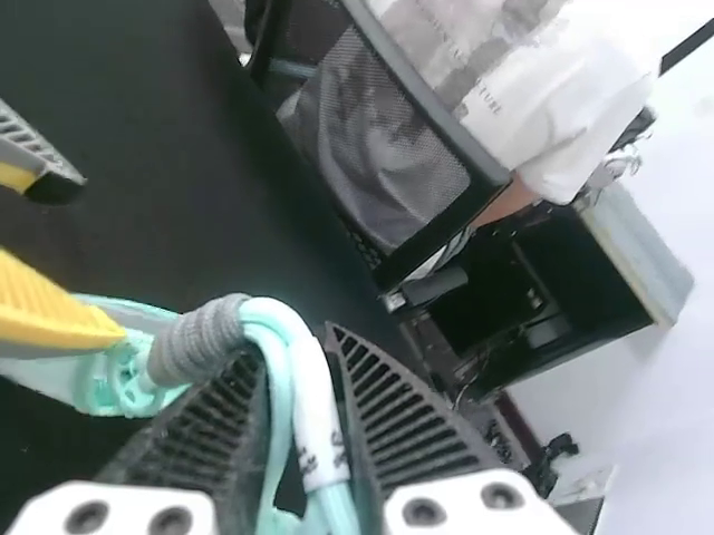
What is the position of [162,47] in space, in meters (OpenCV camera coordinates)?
(-0.224, -0.253, 0.605)

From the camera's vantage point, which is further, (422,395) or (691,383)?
(691,383)

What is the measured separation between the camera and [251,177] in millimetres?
565

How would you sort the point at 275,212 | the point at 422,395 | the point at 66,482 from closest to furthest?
the point at 422,395
the point at 66,482
the point at 275,212

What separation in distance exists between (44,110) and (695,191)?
1.673 meters

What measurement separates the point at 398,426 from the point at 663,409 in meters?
1.731

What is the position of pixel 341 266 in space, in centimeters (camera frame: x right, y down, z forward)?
(-1.0, 0.7, 57.2)

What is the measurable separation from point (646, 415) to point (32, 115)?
5.637 ft

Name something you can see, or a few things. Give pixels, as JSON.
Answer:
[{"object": "mint band", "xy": [292, 395]}]

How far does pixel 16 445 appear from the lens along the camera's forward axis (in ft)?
0.963

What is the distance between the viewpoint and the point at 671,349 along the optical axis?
1.499 metres

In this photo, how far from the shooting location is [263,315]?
11.6cm

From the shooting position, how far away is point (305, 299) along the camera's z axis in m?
0.506

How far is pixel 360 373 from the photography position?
0.361ft

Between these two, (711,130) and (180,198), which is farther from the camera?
(711,130)

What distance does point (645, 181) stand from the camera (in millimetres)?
1623

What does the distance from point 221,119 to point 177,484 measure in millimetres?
563

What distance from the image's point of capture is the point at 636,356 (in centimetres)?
157.4
